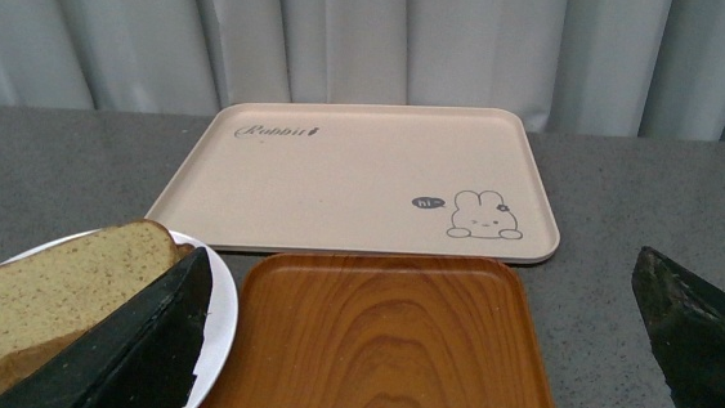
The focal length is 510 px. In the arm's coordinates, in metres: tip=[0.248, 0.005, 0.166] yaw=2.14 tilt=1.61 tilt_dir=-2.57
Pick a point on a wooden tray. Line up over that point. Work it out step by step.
Wooden tray: at (371, 352)
Where the gripper would land: below the image
Offset right in the image ≈ -0.015 m
Offset up in the image ≈ 0.173 m
Image right, in the arm's axes = (cos(yaw), sin(yaw)) = (cos(2.14), sin(2.14)) = (-0.539, 0.842)
Image up, in the arm's axes = (-sin(yaw), cos(yaw)) = (-0.842, -0.539)
Move = offset right * image right + offset up * image up = -0.015 * (-0.539, 0.842) + 0.173 * (-0.842, -0.539) = (-0.138, -0.106) m
Target = tip + move = (0.248, 0.005) + (-0.138, -0.106) = (0.110, -0.101) m
Distance to move = sqrt((-0.138)^2 + (-0.106)^2) = 0.174 m
Already lined up (within 0.02 m)? 0.174 >= 0.02, so no
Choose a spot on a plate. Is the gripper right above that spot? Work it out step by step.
Plate: at (222, 315)
Where the gripper would land: below the image
Offset right in the image ≈ -0.117 m
Offset up in the image ≈ 0.178 m
Image right, in the arm's axes = (cos(yaw), sin(yaw)) = (cos(2.14), sin(2.14)) = (-0.539, 0.842)
Image up, in the arm's axes = (-sin(yaw), cos(yaw)) = (-0.842, -0.539)
Move = offset right * image right + offset up * image up = -0.117 * (-0.539, 0.842) + 0.178 * (-0.842, -0.539) = (-0.087, -0.194) m
Target = tip + move = (0.248, 0.005) + (-0.087, -0.194) = (0.161, -0.189) m
Distance to move = sqrt((-0.087)^2 + (-0.194)^2) = 0.213 m
Lined up (within 0.02 m)? 0.213 >= 0.02, so no
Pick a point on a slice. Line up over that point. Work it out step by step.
Slice: at (22, 309)
Where the gripper would land: below the image
Offset right in the image ≈ -0.229 m
Offset up in the image ≈ 0.152 m
Image right, in the arm's axes = (cos(yaw), sin(yaw)) = (cos(2.14), sin(2.14)) = (-0.539, 0.842)
Image up, in the arm's axes = (-sin(yaw), cos(yaw)) = (-0.842, -0.539)
Move = offset right * image right + offset up * image up = -0.229 * (-0.539, 0.842) + 0.152 * (-0.842, -0.539) = (-0.005, -0.275) m
Target = tip + move = (0.248, 0.005) + (-0.005, -0.275) = (0.243, -0.270) m
Distance to move = sqrt((-0.005)^2 + (-0.275)^2) = 0.275 m
Already lined up (within 0.02 m)? 0.275 >= 0.02, so no
